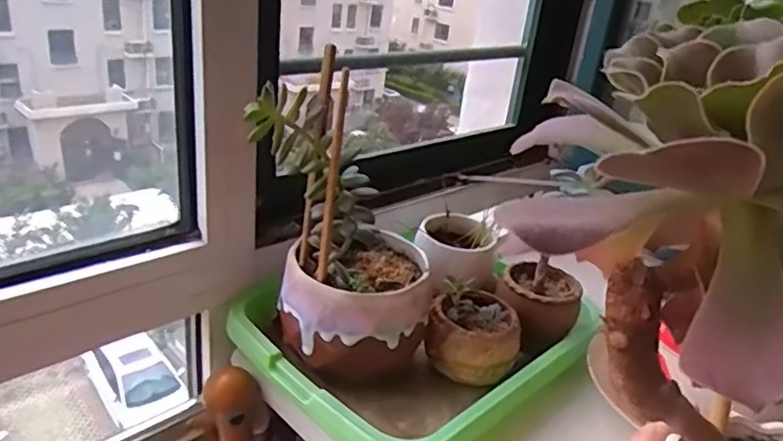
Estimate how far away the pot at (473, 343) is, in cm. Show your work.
Edge pixels: (472, 289), (472, 386)
Physical size ≈ 8.8 cm
Size in the image = 386 − 289 = 97 px
Focal length ≈ 580 px
Depth = focal length × physical size / size in the image = 580 × 8.8 / 97 = 52.6 cm
